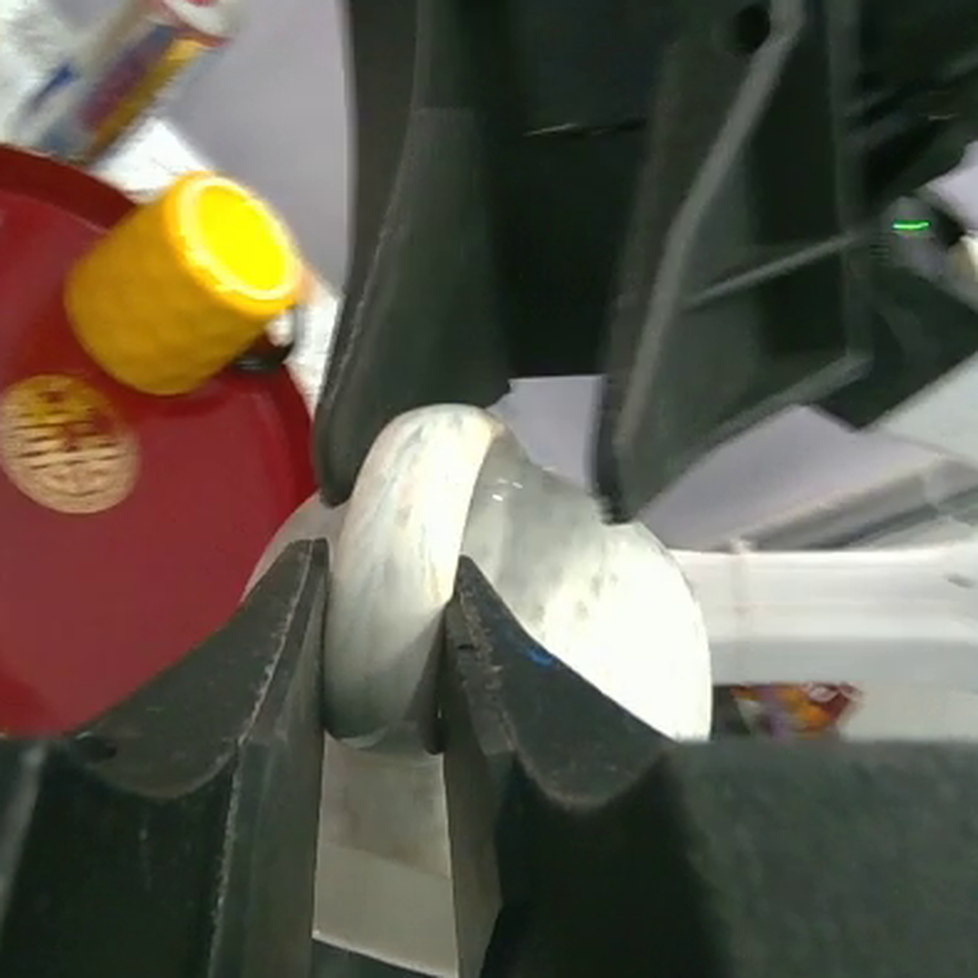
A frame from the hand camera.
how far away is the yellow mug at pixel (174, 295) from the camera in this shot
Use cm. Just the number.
45.5
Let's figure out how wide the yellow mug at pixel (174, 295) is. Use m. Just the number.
0.117
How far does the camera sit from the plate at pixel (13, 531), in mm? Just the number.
418
